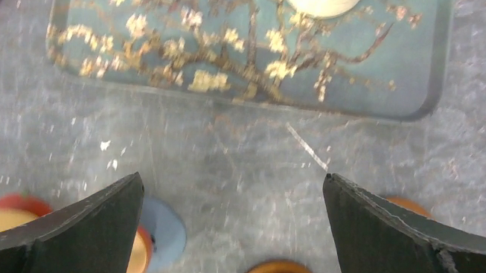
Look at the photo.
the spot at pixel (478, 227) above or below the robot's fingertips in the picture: below
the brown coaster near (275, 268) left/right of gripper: right
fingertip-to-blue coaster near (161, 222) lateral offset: left by 0.082 metres
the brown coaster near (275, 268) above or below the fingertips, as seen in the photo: below
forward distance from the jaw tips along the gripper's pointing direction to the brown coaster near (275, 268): 0.034 metres
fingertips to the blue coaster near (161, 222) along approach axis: 0.079 metres
